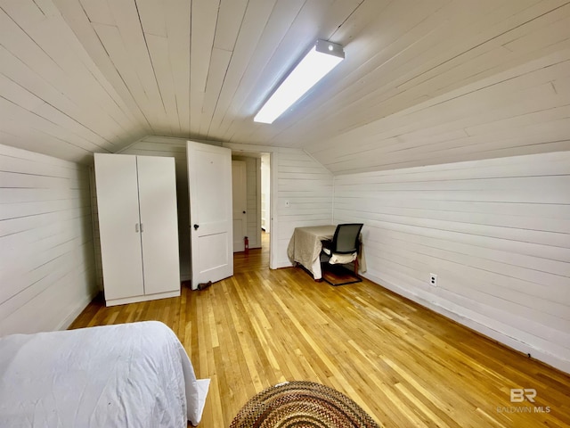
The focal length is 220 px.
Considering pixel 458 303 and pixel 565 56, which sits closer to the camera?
pixel 565 56

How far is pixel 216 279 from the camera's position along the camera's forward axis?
3314 millimetres

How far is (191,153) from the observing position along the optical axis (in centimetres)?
288

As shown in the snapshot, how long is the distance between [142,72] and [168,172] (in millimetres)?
1451

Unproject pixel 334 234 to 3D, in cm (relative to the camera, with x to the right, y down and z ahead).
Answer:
(71, 29, 315)

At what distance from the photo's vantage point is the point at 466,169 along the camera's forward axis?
7.14 ft

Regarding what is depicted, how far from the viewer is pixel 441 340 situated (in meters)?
2.03

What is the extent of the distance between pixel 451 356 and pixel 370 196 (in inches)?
82.4

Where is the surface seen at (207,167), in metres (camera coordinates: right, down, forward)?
(-1.09, -0.66, 3.06)

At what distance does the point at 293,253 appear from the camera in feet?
12.6

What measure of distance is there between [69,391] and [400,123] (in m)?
2.72

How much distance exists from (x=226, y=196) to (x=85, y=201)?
1713 millimetres

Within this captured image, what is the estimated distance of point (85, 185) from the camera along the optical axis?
2693 millimetres

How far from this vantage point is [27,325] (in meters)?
1.65

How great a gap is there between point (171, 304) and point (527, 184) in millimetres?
3752

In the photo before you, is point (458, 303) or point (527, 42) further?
point (458, 303)

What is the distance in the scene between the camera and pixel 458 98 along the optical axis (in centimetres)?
157

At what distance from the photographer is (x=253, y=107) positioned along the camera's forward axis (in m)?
2.00

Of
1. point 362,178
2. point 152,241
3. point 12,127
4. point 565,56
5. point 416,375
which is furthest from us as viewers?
point 362,178

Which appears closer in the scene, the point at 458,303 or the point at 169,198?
the point at 458,303

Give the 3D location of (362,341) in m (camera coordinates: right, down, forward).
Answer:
(0.71, 1.18, 2.02)

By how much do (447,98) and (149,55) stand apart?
1999 millimetres

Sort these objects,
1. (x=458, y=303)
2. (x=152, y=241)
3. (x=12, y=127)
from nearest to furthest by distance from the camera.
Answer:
1. (x=12, y=127)
2. (x=458, y=303)
3. (x=152, y=241)
